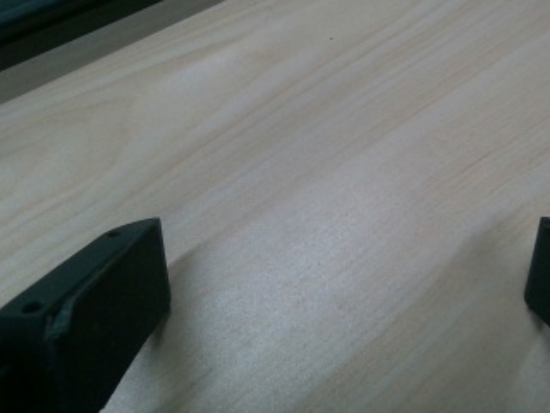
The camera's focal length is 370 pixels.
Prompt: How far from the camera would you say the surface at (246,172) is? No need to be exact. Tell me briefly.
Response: 12 centimeters, roughly.

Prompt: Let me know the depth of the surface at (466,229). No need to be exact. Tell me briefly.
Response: 10 centimeters from the camera.

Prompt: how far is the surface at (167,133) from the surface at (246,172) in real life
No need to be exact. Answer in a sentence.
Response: I get 3 centimeters.

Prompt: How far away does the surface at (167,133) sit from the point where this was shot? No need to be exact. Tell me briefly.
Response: 13 centimeters.

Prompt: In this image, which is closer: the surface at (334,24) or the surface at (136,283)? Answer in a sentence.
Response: Pretty sure it's the surface at (136,283).

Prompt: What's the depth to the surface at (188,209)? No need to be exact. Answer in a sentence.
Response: Its depth is about 12 centimeters.

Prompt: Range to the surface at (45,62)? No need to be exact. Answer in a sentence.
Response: The surface at (45,62) sits about 16 centimeters away.

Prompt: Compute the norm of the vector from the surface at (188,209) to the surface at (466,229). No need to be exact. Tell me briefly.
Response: About 8 centimeters, straight-line.

